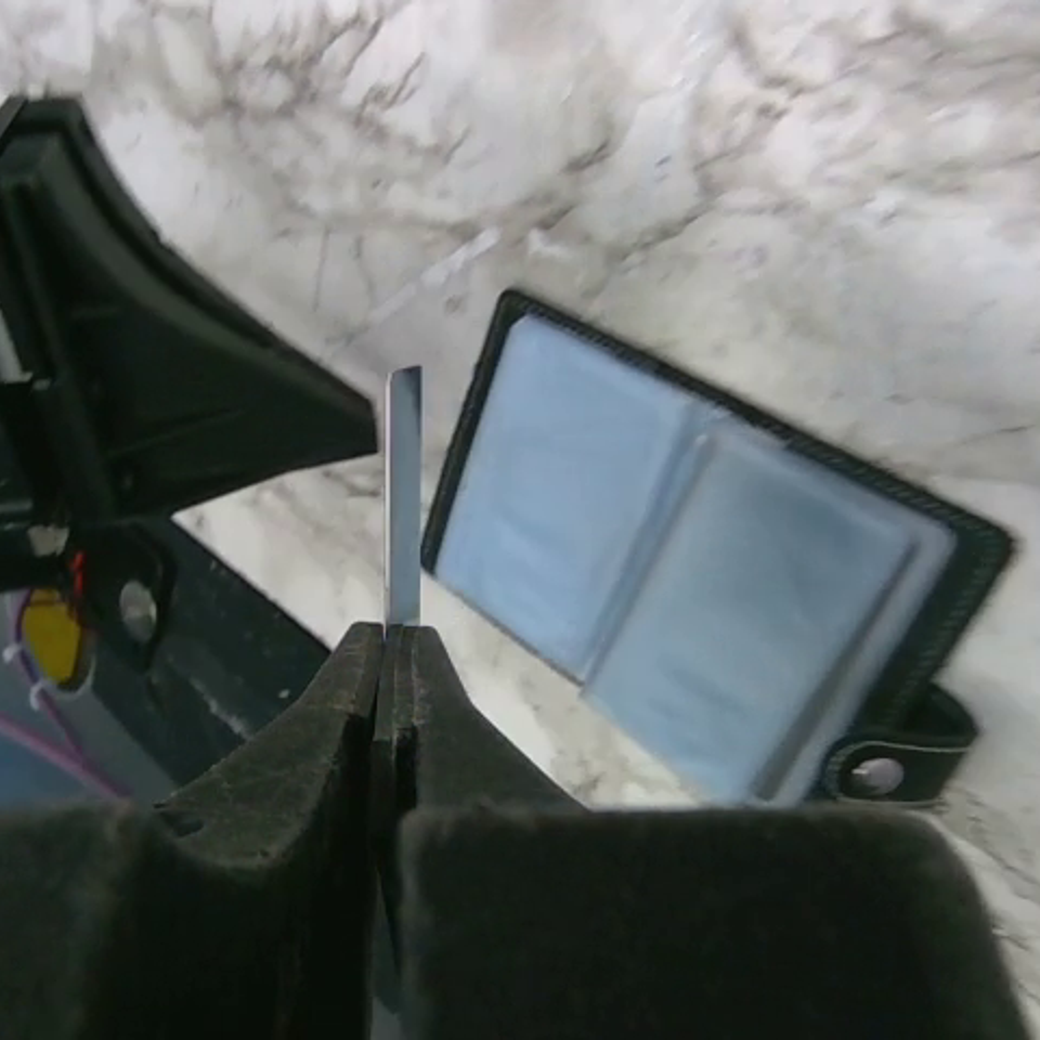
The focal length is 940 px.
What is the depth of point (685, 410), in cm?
25.7
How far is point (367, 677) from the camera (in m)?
0.11
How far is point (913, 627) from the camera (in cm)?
22.6
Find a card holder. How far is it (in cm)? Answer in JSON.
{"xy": [731, 575], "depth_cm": 24.8}
